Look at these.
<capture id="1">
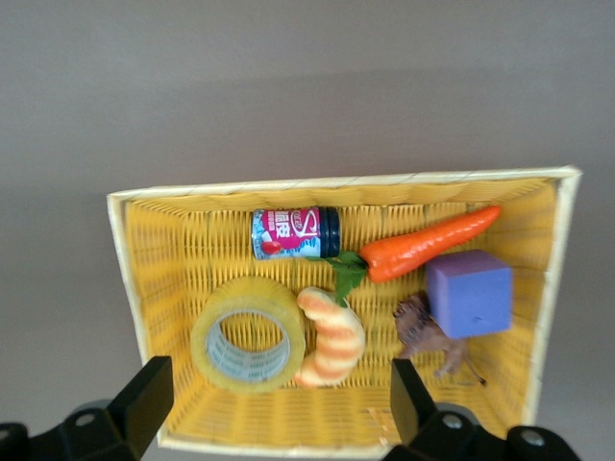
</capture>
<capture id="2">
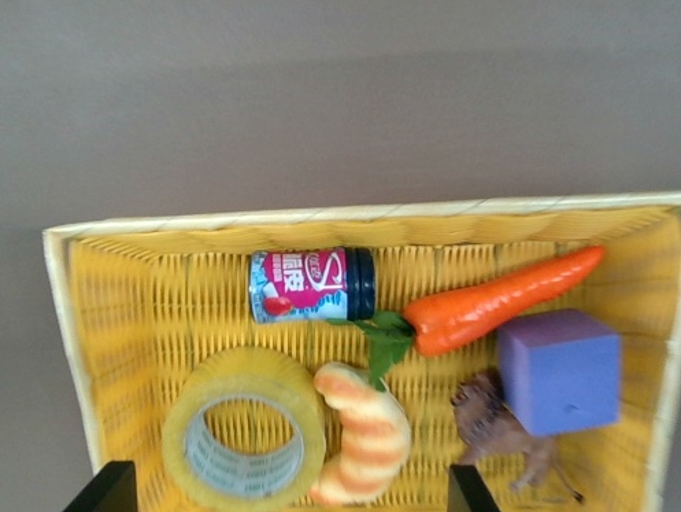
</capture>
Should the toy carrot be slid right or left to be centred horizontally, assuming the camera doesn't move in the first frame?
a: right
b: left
b
